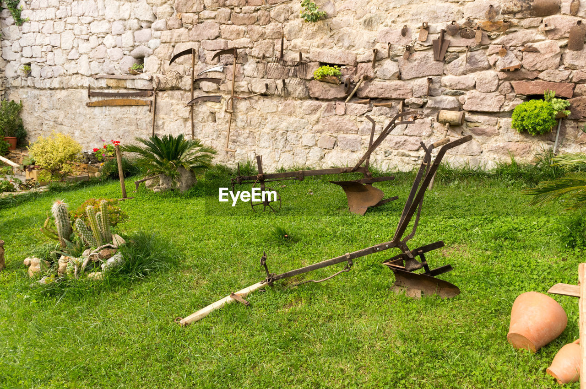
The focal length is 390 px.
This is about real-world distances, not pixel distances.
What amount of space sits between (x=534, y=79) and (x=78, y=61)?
8901mm

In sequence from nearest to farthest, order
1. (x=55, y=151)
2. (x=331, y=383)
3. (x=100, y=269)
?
(x=331, y=383) → (x=100, y=269) → (x=55, y=151)

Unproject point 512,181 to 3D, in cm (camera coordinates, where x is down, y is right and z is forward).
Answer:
(-17, 294, 518)

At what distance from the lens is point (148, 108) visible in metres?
8.01

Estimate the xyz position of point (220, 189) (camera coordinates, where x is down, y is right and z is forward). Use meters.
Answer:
(-0.07, -1.05, 5.59)

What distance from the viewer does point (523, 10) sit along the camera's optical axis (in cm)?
511

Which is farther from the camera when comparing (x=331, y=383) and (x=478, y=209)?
(x=478, y=209)

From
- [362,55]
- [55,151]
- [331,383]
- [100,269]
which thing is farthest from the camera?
[55,151]

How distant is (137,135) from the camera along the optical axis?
8227mm

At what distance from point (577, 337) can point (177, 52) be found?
296 inches

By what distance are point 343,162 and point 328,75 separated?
1442 millimetres

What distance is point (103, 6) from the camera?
8.16m

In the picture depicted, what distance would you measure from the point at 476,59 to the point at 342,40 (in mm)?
2056

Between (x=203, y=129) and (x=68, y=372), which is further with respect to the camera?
(x=203, y=129)

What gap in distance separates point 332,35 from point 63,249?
16.3 feet

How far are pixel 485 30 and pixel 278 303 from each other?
4.82m

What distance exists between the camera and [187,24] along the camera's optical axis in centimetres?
740

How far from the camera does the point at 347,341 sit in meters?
2.41

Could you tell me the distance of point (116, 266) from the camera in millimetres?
3367

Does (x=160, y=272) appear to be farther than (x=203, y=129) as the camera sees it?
No

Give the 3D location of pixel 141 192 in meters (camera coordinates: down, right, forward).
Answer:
(-0.03, -2.47, 6.33)

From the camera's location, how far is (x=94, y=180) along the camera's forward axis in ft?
24.9

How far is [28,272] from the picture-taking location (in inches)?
137
